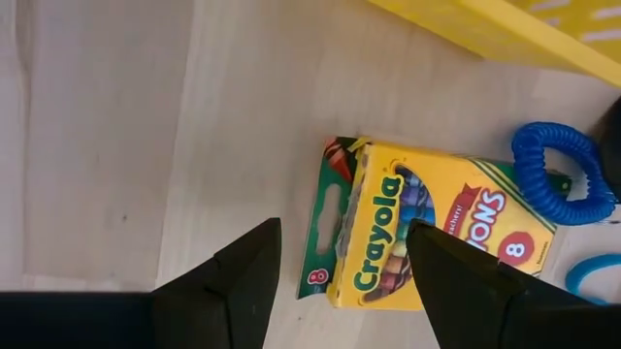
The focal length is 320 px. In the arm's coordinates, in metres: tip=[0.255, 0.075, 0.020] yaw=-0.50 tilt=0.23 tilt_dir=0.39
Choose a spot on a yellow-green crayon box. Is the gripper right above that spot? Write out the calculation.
Yellow-green crayon box: at (448, 184)
Where the gripper would land: (332, 217)
Error right in the picture: about 0.048 m
Error up in the picture: about 0.012 m
Picture right, in the arm's axes = (cos(yaw), sin(yaw)) = (cos(-0.50), sin(-0.50)) = (0.878, -0.479)
Picture up, in the arm's axes = (-sin(yaw), cos(yaw)) = (0.479, 0.878)
Move = error right * picture right + error up * picture up = 0.048 * (0.878, -0.479) + 0.012 * (0.479, 0.878) = (0.048, -0.012) m
New position = tip + move = (0.255, 0.075) + (0.048, -0.012) = (0.303, 0.063) m
Distance to move = sqrt(0.048^2 + (-0.012)^2) = 0.049 m
Lined up (within 0.02 m)? 0.049 >= 0.02, so no
